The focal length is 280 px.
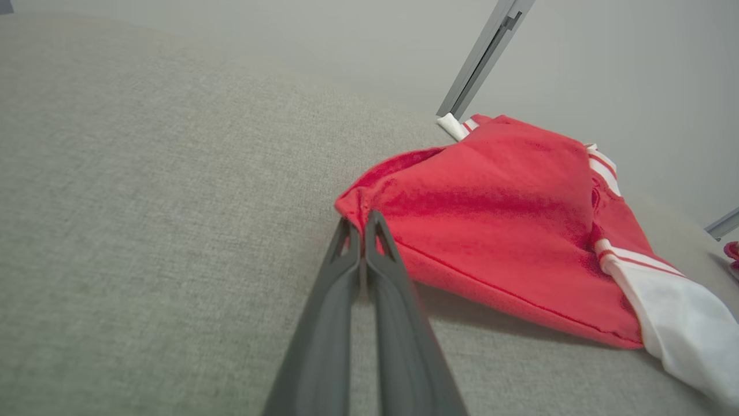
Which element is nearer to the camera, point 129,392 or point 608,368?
point 129,392

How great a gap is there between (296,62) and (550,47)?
1.770 ft

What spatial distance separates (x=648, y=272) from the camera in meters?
0.177

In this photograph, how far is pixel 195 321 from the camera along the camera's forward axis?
11.3cm

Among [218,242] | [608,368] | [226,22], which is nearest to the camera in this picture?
[218,242]

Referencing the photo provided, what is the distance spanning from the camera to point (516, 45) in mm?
581

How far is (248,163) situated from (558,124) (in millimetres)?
773

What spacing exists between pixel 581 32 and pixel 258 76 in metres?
0.660

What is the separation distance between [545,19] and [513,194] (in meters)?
0.601

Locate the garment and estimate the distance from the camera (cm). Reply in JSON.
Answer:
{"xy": [497, 214], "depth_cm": 16.3}

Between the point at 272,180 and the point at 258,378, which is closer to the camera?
the point at 258,378

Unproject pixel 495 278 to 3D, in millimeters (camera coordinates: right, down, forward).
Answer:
(66, 37, 149)

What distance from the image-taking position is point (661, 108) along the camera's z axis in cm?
65.1

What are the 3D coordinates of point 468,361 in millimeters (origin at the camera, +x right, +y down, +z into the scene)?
(48, 75, 139)

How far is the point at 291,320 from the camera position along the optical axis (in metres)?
0.125

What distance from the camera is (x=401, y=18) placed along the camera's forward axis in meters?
0.540

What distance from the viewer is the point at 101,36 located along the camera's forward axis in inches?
9.78

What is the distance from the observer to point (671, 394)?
0.165 m
